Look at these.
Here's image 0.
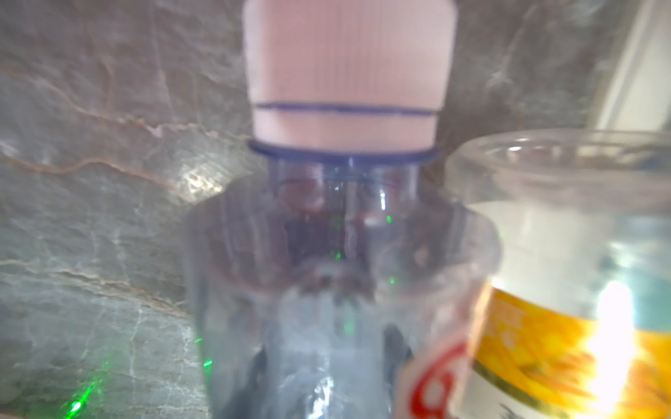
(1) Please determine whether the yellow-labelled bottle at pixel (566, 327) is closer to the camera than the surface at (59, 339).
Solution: yes
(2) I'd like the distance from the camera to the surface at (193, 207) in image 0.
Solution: 8.0 cm
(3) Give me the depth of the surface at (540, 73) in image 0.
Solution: 7.9 cm
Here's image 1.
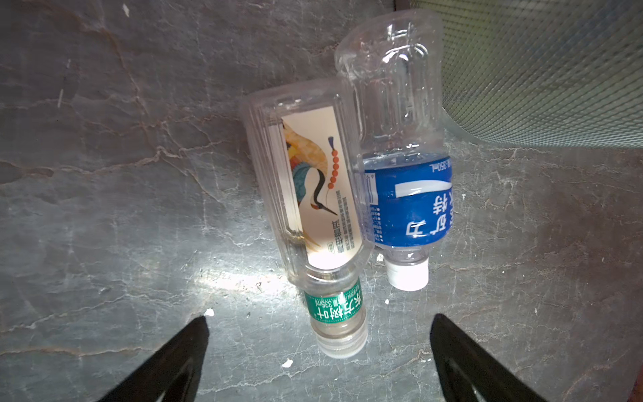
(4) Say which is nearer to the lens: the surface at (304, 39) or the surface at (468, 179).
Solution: the surface at (304, 39)
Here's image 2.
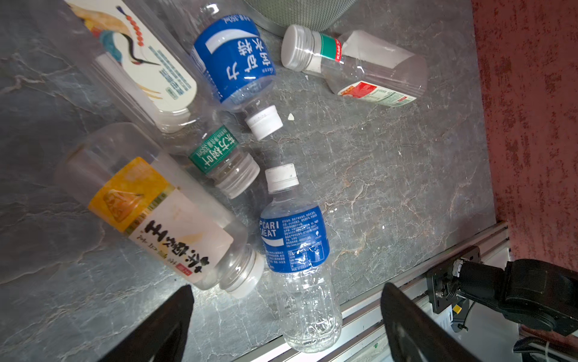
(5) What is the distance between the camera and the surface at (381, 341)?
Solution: 29.6 cm
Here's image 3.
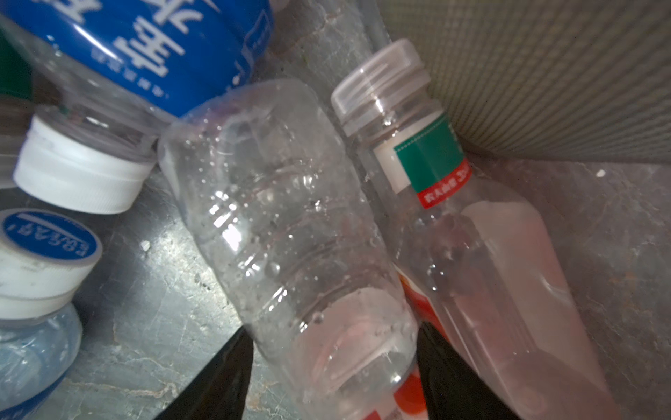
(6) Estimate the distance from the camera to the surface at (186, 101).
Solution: 7.1 cm
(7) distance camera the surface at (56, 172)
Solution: 7.2 cm
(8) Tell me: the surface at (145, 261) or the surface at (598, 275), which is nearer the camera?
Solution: the surface at (145, 261)
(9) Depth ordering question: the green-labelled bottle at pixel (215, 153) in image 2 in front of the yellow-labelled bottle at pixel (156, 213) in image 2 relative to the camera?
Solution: no
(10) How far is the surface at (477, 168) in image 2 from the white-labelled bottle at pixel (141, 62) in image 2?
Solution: 67.1 cm
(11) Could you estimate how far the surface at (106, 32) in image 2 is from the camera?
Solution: 12.2 cm
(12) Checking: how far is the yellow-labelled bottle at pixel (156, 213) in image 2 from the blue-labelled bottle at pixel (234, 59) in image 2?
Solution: 11.9 cm
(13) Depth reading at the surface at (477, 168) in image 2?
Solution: 49.8 cm
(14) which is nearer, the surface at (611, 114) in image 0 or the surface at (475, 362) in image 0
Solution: the surface at (475, 362) in image 0
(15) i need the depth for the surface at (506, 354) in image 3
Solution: 10.1 cm
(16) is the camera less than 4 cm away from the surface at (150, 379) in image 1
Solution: no
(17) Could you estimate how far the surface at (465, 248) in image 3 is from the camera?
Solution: 9.7 cm
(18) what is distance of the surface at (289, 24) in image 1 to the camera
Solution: 15.2 cm
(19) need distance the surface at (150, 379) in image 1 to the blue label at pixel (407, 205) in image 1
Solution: 12.6 cm
